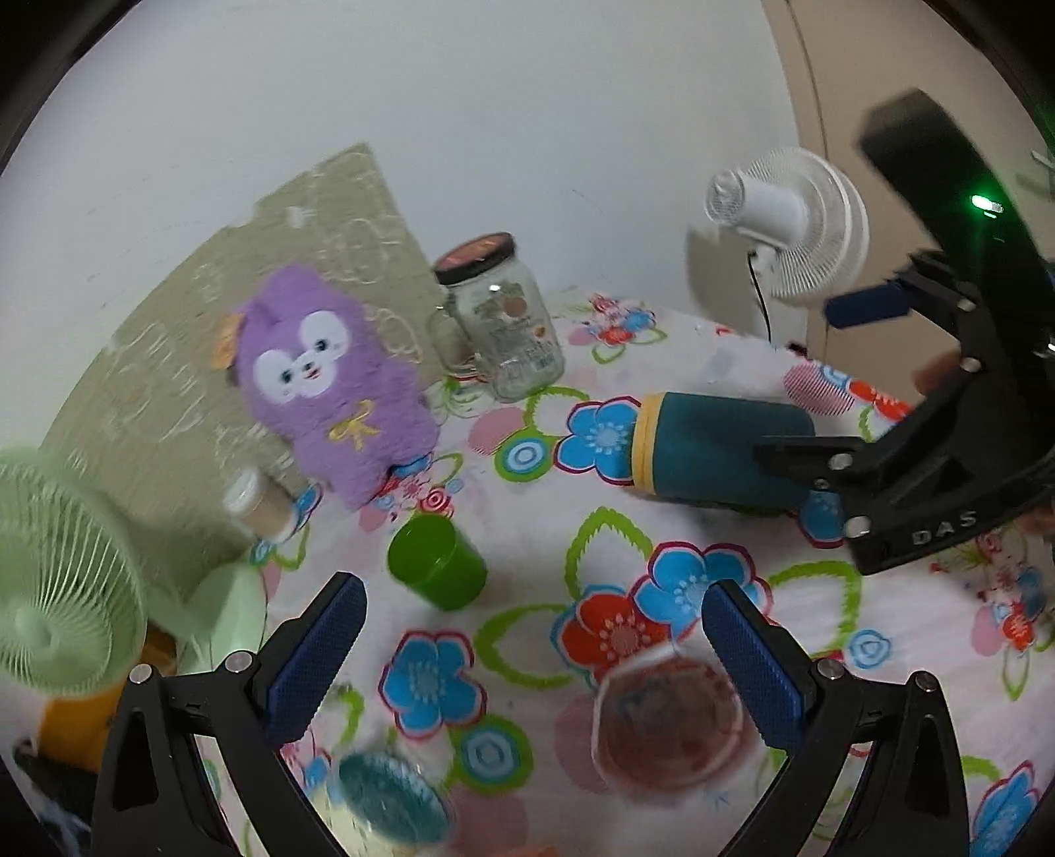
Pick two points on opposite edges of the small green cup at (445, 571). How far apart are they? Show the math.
Physical span ≈ 6.7 cm
Edges: (401, 528), (473, 599)
Apparent span = √((473 − 401)² + (599 − 528)²) = 101 px
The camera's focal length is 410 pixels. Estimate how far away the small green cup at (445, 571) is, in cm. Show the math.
Depth = focal length × physical span / apparent span = 410 × 6.7 / 101 = 27.2 cm
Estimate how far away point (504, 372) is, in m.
0.349
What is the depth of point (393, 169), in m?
0.320
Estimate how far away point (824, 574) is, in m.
0.181
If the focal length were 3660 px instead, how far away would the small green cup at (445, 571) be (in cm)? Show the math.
Depth = focal length × physical span / apparent span = 3660 × 6.7 / 101 = 242.8 cm
